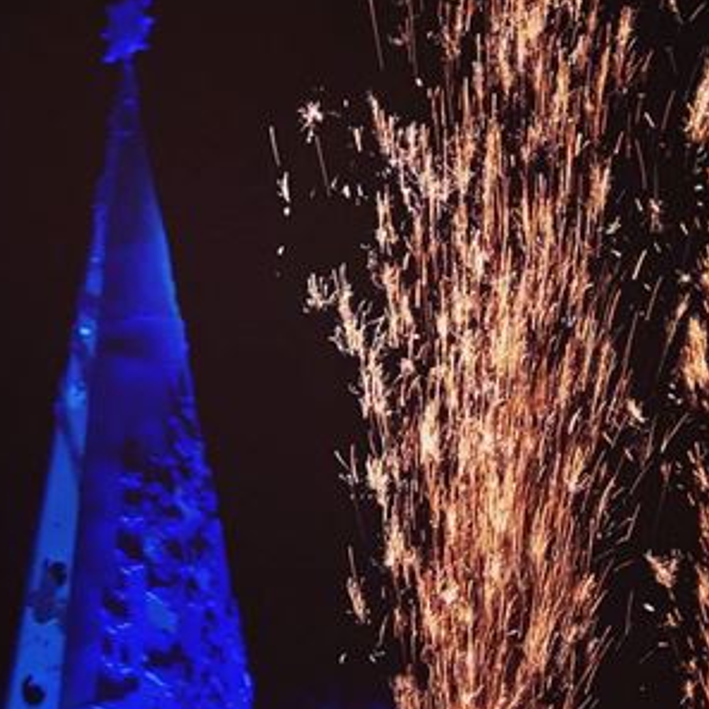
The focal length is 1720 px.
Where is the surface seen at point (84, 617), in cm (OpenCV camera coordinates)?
(-215, 209, 1372)

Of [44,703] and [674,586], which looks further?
[674,586]

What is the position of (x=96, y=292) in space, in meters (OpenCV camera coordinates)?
(-2.29, -0.55, 15.24)

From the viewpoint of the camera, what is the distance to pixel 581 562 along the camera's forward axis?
14.9 metres

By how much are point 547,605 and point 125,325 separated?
4.36 metres

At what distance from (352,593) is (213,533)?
1218 cm

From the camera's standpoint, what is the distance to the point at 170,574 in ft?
46.0

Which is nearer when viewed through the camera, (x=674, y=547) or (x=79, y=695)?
(x=79, y=695)

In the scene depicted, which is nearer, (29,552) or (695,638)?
(29,552)

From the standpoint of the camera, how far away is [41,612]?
14.6 meters

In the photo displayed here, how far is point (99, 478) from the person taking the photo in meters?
14.3

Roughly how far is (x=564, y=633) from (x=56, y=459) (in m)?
4.66

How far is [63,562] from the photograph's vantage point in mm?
14717

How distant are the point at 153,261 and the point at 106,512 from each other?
247 centimetres

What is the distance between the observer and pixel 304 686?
2767 centimetres

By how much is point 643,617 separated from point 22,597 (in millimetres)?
14441

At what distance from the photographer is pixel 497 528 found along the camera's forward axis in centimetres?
1349

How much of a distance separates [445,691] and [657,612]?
12.9 meters

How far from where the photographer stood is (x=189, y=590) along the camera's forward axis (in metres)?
14.1

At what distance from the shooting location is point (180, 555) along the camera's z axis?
557 inches

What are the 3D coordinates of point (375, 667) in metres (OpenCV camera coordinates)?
(0.35, 5.10, 28.12)
